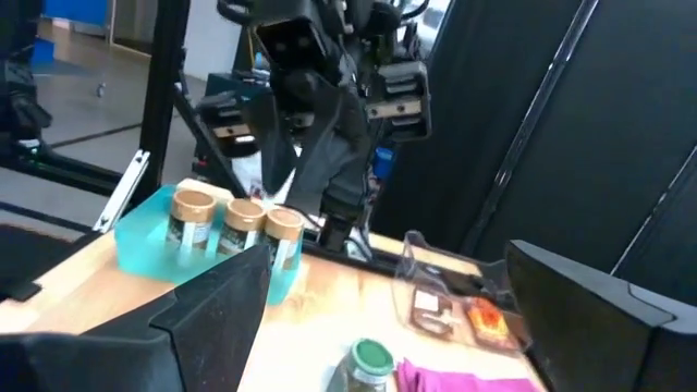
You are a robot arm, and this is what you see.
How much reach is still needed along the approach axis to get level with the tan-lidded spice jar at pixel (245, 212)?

37.4 centimeters

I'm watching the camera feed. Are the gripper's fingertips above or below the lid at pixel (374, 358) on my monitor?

above

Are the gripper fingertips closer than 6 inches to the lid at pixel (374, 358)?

no

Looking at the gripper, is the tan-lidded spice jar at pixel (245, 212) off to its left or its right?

left

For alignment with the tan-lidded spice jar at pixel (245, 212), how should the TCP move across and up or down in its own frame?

16.2 centimeters left and 14.2 centimeters down

